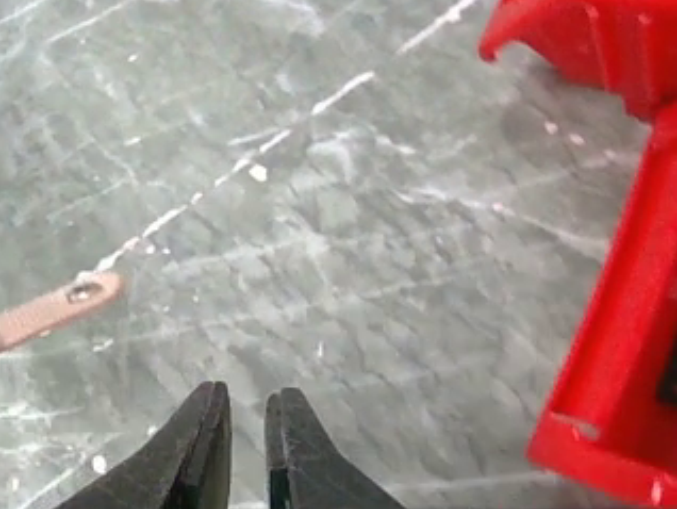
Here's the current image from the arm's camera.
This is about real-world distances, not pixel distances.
What's the spatial distance between the spot at pixel column 492, row 60 and the spot at pixel column 588, row 137? Roughly is fine.
4 cm
What's the spatial distance between the spot at pixel column 475, row 124 and the spot at pixel column 671, row 371?
1) 12 cm
2) 8 cm
1)
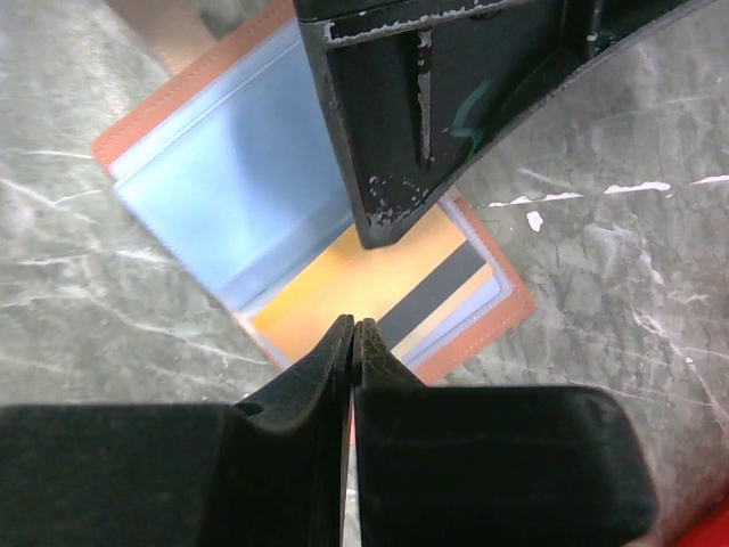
What's the spatial distance between the spot at pixel column 335, row 207 and the spot at pixel column 193, row 136?
1) 6 cm
2) 10 cm
1)
What's the spatial distance between the spot at pixel column 111, row 261 and the spot at pixel column 376, row 347?
1) 31 cm
2) 19 cm
3) 12 cm
4) 49 cm
3)
